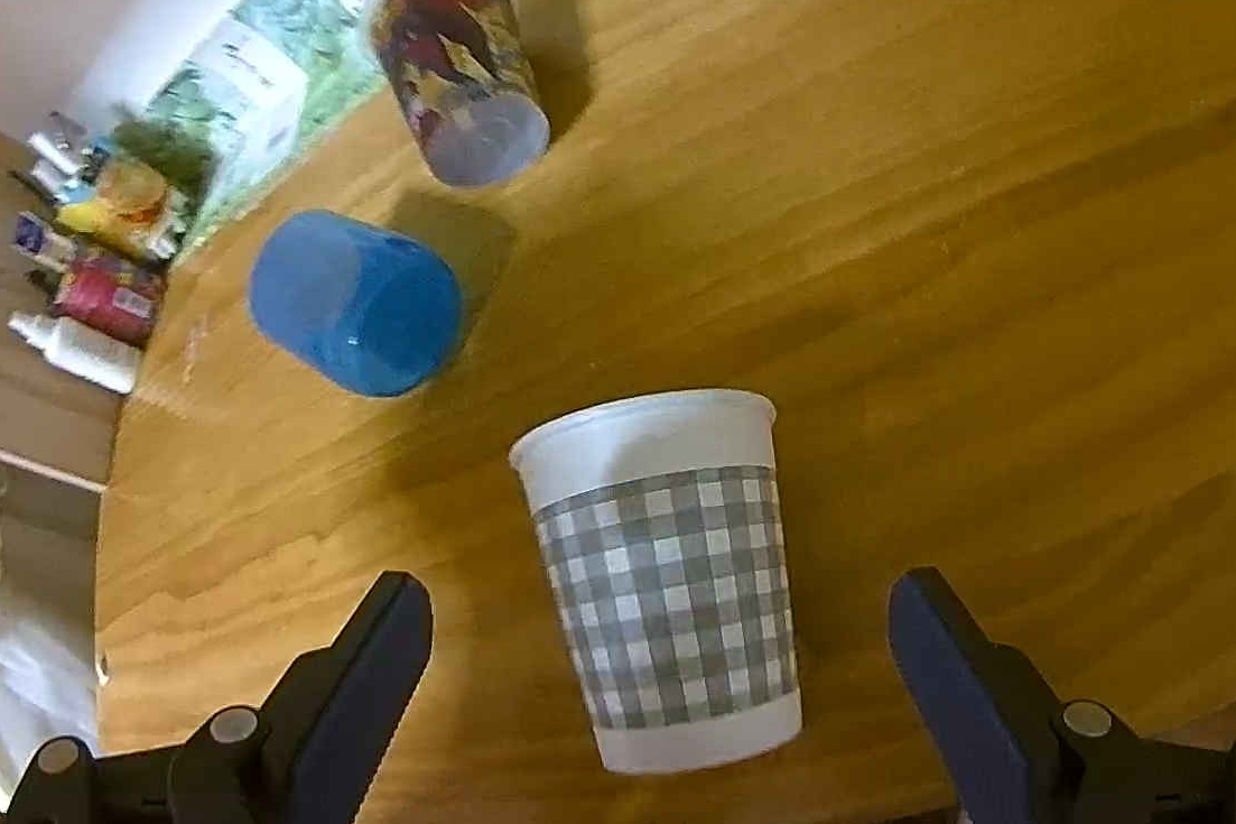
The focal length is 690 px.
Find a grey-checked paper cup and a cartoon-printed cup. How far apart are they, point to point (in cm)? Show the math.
Grey-checked paper cup: pixel (654, 493), depth ≈ 15.1 cm
Cartoon-printed cup: pixel (443, 33), depth ≈ 26.7 cm
Difference in the image plane ≈ 20.6 cm
Depth difference = 26.7 - 15.1 = 11.6 cm
Distance = sqrt(difference in the image plane^2 + depth difference^2) = sqrt(20.6^2 + 11.6^2) = 23.6 cm
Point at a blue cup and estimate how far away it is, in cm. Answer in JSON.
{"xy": [362, 302], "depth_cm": 24.8}
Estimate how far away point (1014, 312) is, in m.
0.188
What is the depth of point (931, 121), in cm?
22.0
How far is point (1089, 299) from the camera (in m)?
0.178
